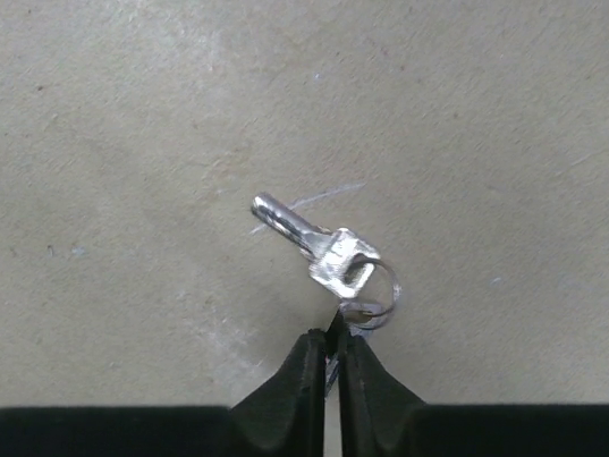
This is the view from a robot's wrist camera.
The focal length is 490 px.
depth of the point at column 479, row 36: 13.8 cm
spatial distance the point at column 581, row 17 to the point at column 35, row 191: 16.7 cm
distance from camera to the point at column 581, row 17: 13.6 cm
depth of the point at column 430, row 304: 15.4 cm
